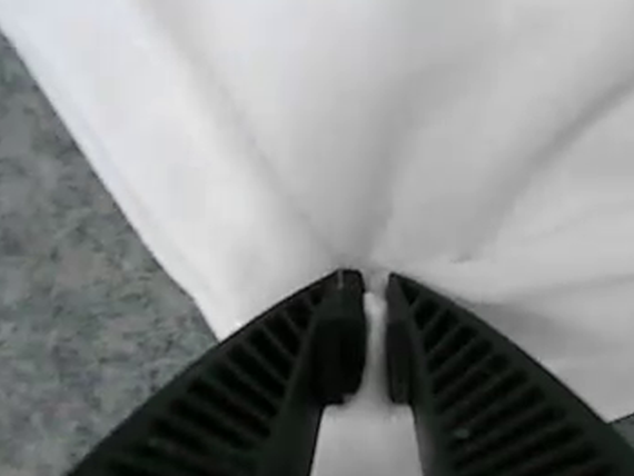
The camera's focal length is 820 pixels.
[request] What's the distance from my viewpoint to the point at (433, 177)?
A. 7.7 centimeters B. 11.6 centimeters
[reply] B
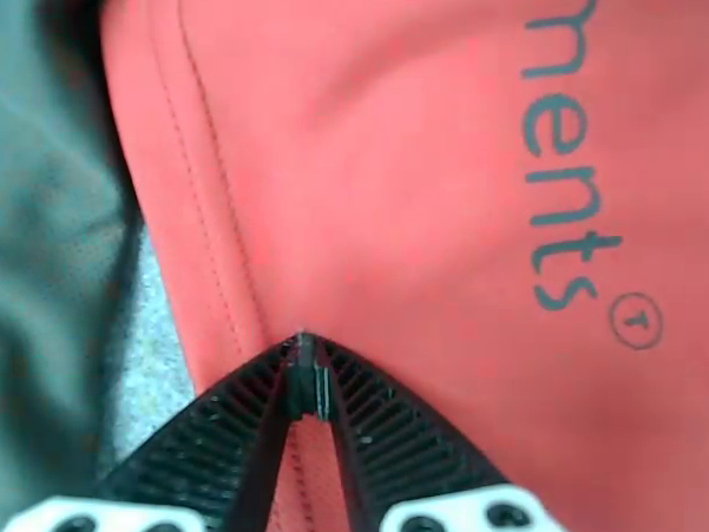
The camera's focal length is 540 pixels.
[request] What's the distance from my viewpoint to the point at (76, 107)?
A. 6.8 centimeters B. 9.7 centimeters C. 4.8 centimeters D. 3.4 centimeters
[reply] B
